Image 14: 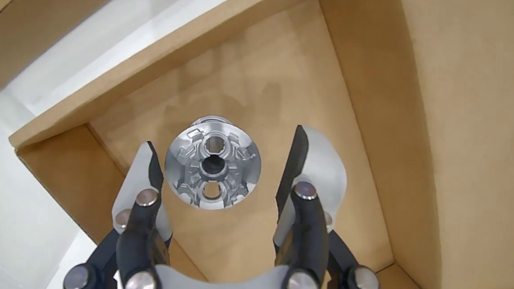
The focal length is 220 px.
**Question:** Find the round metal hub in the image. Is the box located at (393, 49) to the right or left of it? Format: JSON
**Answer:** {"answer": "right"}

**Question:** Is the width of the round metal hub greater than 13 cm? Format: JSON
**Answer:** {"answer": false}

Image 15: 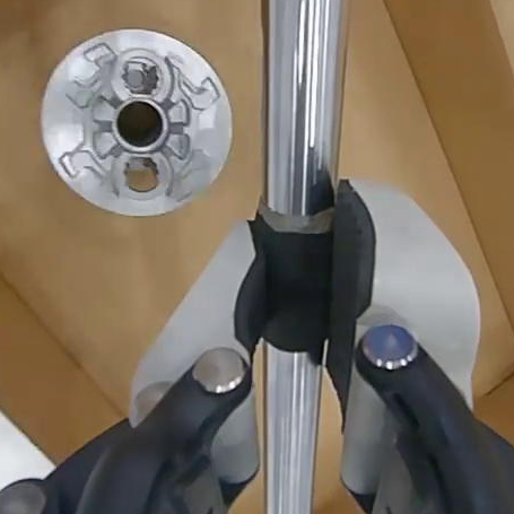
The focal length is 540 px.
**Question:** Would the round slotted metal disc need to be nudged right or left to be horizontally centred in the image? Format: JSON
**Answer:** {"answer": "right"}

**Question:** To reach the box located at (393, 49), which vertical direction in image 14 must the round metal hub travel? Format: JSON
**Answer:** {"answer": "up"}

